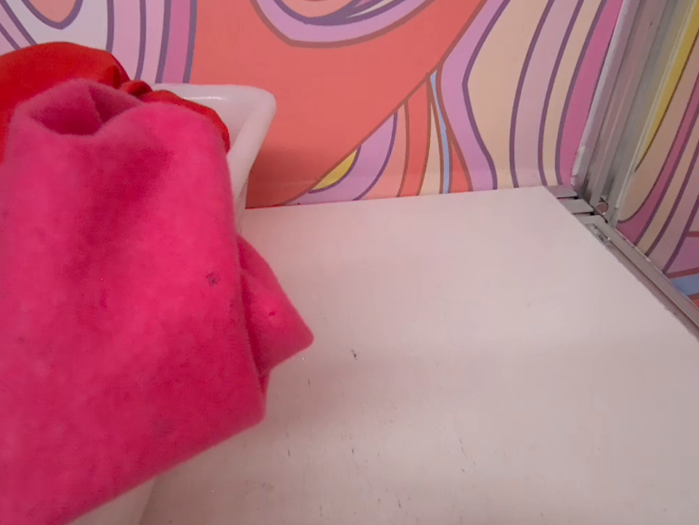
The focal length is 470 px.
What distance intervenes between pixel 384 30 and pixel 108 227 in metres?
0.34

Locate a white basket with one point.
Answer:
[252, 115]

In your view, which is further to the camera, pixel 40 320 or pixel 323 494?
pixel 323 494

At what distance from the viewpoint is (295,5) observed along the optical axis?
0.38 metres

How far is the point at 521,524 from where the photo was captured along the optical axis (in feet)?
0.60

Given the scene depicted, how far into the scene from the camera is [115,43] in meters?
0.38

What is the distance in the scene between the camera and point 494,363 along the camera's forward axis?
0.845ft

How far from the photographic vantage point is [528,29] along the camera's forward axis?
1.321 ft

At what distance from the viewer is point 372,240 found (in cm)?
36.8

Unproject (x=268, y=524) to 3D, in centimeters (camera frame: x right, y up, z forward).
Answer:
(-3.4, -10.3, 18.6)

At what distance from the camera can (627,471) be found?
0.20 meters

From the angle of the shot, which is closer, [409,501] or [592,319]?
[409,501]

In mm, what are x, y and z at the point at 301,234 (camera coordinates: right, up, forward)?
(-39, 19, 376)

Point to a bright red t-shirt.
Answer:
(19, 88)

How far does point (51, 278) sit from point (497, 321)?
24.6 cm

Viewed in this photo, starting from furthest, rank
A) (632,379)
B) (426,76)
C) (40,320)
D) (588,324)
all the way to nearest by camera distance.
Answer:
1. (426,76)
2. (588,324)
3. (632,379)
4. (40,320)

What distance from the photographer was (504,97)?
0.43 meters

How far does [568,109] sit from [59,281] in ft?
1.46

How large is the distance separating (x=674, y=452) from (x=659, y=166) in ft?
0.91
